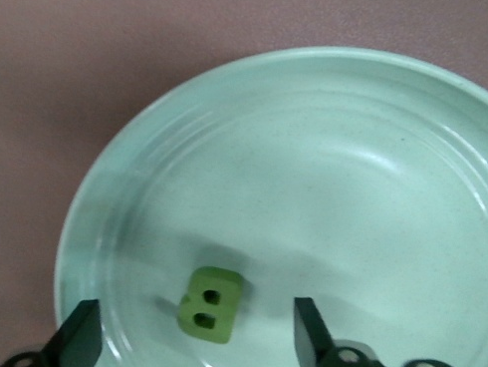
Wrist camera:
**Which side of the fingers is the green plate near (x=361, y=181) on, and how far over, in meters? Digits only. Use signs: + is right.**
0.065

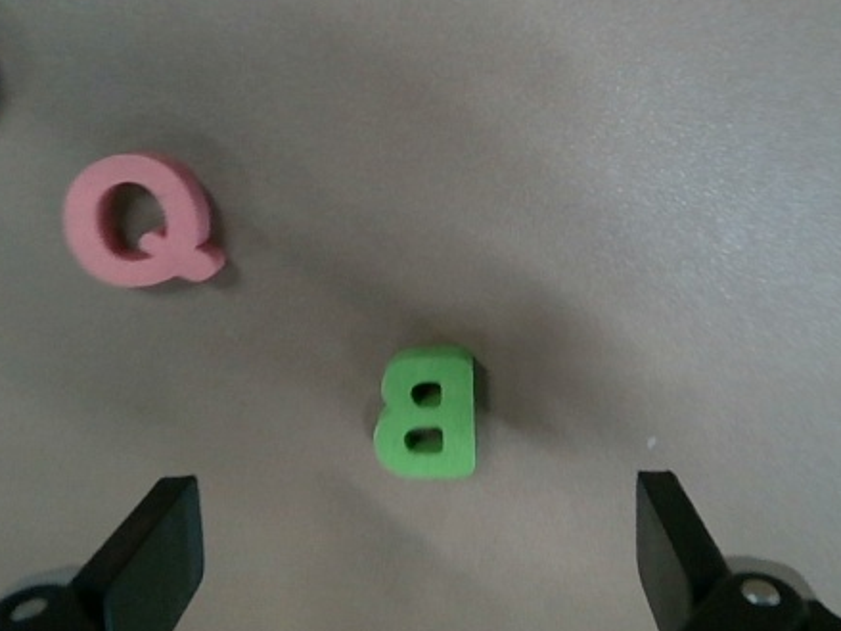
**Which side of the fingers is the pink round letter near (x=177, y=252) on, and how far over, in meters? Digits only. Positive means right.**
-0.058

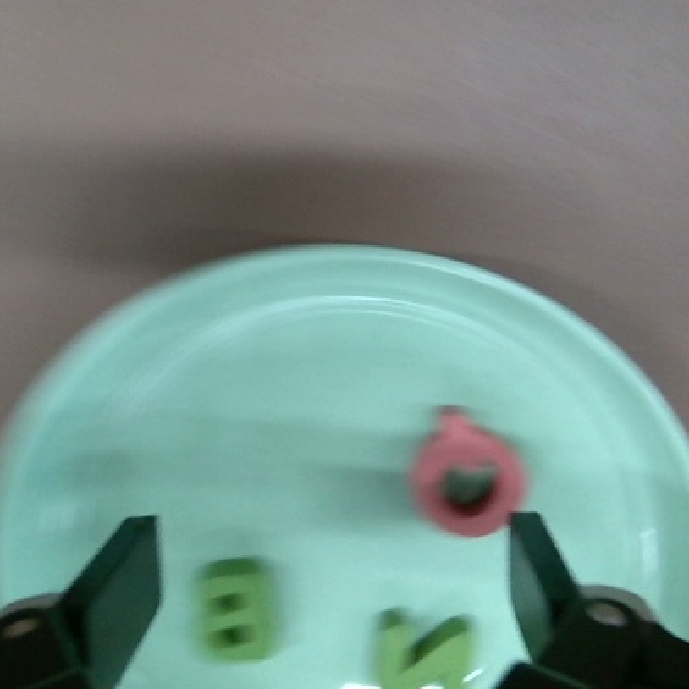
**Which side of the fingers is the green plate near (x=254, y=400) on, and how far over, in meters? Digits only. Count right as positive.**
-0.024

